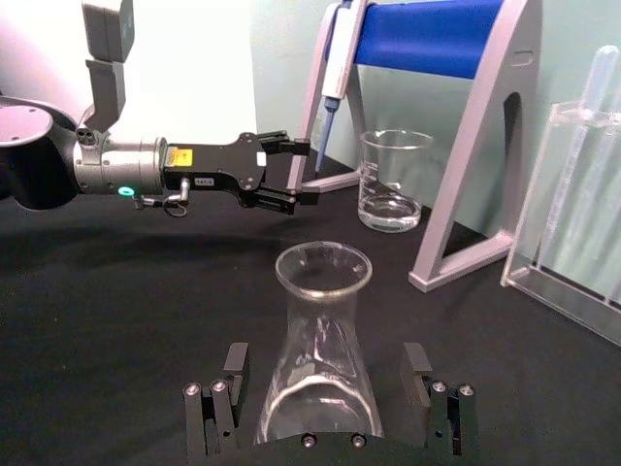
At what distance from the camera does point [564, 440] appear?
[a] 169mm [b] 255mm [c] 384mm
[b]
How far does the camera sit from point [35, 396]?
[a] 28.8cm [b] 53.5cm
[a]
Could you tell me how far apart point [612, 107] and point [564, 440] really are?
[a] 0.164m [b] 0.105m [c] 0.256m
[c]
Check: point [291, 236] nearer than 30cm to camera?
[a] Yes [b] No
[b]
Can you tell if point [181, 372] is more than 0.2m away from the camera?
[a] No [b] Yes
[b]
